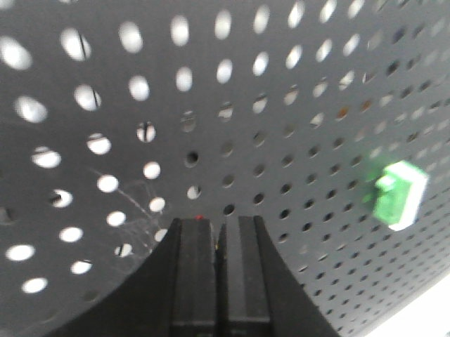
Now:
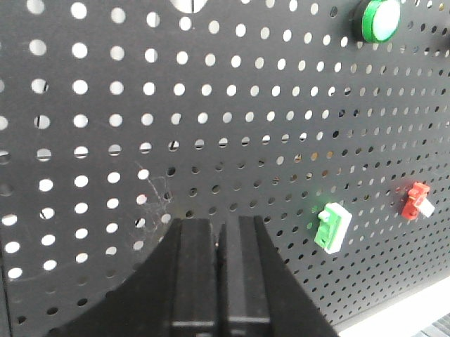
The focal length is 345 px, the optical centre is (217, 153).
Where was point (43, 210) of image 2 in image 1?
out of view
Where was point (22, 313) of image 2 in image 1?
out of view
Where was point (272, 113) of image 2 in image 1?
[294, 54]
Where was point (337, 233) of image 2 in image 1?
[406, 202]
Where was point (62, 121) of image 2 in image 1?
out of view
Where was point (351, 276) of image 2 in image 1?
[423, 243]
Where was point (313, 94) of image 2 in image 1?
[352, 14]
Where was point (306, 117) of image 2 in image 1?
[347, 51]
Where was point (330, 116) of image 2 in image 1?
[381, 44]
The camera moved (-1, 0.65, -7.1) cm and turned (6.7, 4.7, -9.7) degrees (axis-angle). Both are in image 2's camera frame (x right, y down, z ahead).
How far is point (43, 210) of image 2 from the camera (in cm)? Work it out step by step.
Same point in image 1: out of view, so can't triangulate
Depth by eye ~ 17.4 cm
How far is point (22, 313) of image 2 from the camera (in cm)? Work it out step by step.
Same point in image 1: out of view, so can't triangulate
Depth by eye ~ 19.0 cm
